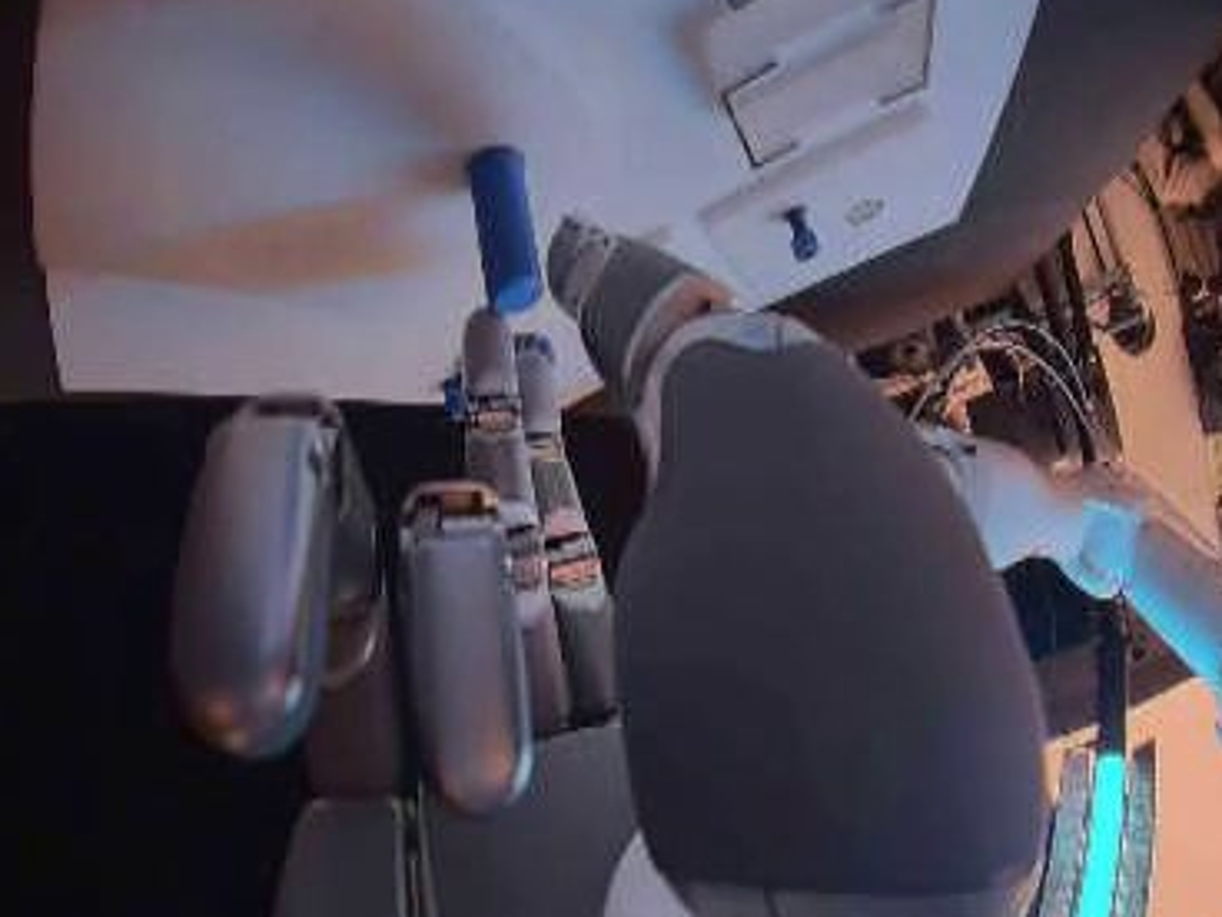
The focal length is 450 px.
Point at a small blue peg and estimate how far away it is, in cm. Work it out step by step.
Location: (499, 224)
Endpoints: (492, 146), (517, 314)
Size in the image = √((517 − 492)² + (314 − 146)²) = 170 px
Real size ≈ 4.6 cm
Distance = focal length × real size / size in the image = 450 × 4.6 / 170 = 12.2 cm
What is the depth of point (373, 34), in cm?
7.5
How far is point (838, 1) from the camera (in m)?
0.09
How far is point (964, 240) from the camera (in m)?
0.33
